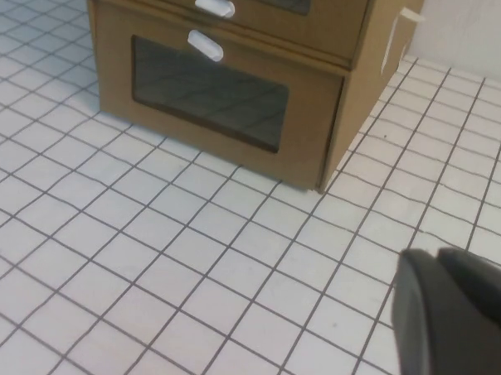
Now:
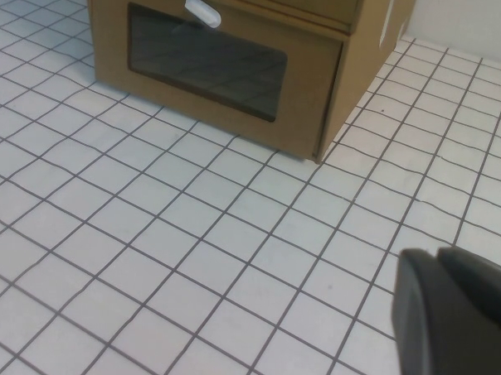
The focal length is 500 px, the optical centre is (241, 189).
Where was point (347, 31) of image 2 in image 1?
[348, 67]
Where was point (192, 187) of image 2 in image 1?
[196, 221]
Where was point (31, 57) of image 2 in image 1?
[37, 86]
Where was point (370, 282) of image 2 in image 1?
[374, 319]
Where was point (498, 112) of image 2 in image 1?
[500, 135]
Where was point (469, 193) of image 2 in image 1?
[472, 222]
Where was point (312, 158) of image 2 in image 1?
[315, 188]
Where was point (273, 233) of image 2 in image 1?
[277, 268]
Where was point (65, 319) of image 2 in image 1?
[71, 363]
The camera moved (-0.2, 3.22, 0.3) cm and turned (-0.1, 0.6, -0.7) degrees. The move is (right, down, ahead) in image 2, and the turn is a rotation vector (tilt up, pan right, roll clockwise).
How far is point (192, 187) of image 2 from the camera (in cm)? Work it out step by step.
In image 1: (196, 221)
Lens distortion: small
Without the rotation = (196, 221) rotated by (0.1, -0.6, 0.7) degrees = (190, 220)
Disparity in y = 220 - 187 = 33 px
Pixels from centre = 220 - 189 = 31 px
Depth = (focal length * move down - pixels from centre * move ahead) / disparity = (500 * 3.22 - 31 * 0.3) / 33 = (1610 - 9.3) / 33 = 1600.7 / 33 = 48.5 cm
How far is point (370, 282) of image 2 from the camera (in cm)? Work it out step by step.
In image 1: (374, 319)
Lens distortion: small
Without the rotation = (374, 319) rotated by (0.1, -0.6, 0.7) degrees = (367, 319)
Disparity in y = 319 - 282 = 37 px
Pixels from centre = 319 - 189 = 130 px
Depth = (focal length * move down - pixels from centre * move ahead) / disparity = (500 * 3.22 - 130 * 0.3) / 37 = (1610 - 39) / 37 = 1571 / 37 = 42.5 cm
